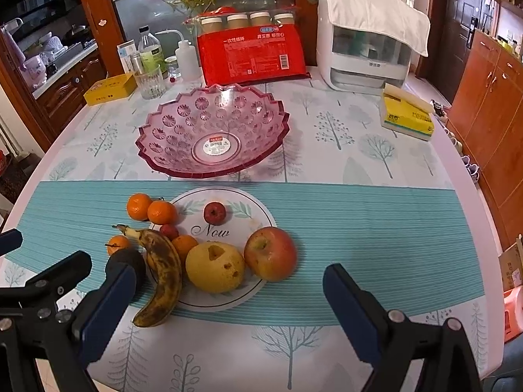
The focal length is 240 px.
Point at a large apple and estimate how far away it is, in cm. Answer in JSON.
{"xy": [270, 253], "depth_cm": 26.8}
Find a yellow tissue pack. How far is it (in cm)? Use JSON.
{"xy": [402, 116], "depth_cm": 40.9}
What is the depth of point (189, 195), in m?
0.403
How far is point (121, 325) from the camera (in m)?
0.280
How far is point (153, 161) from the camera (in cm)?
36.7
